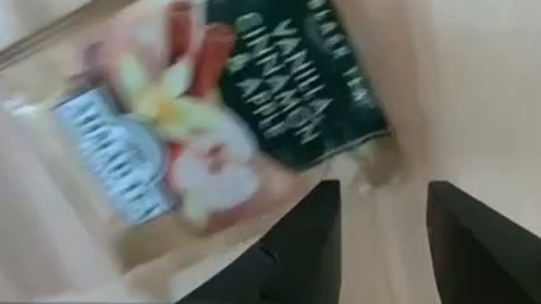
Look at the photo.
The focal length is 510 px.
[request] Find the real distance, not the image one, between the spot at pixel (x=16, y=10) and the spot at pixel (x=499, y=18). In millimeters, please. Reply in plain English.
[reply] Going straight from the spot at pixel (x=16, y=10) to the spot at pixel (x=499, y=18) covers 107 millimetres.
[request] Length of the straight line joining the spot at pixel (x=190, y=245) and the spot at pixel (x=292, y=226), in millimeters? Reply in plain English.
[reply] The segment joining the spot at pixel (x=190, y=245) and the spot at pixel (x=292, y=226) has a length of 57 millimetres.
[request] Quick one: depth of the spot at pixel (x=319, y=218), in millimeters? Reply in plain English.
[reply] The spot at pixel (x=319, y=218) appears at a camera distance of 87 millimetres.
